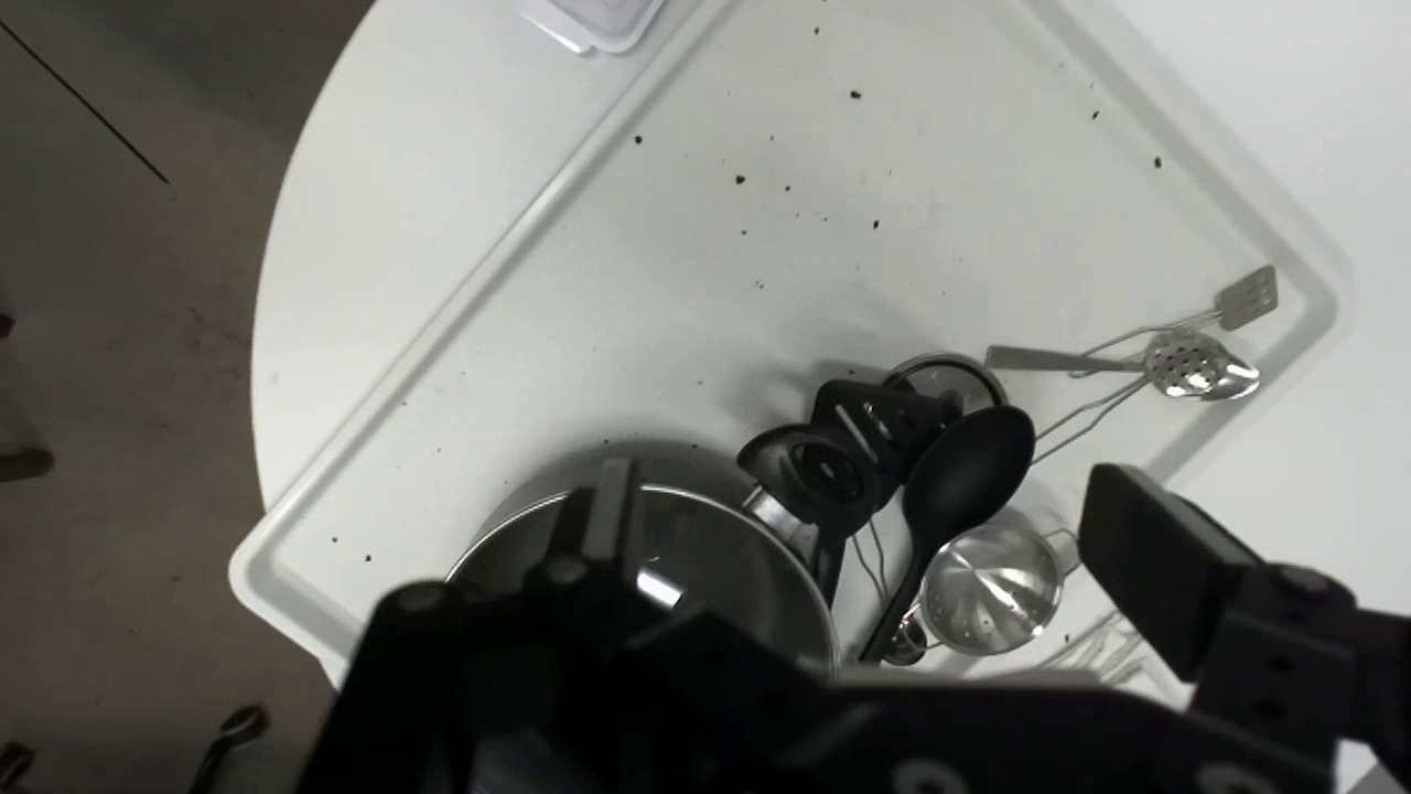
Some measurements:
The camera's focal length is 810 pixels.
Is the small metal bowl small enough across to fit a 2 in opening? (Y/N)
N.

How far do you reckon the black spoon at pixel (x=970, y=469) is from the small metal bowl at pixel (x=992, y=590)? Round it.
4 in.

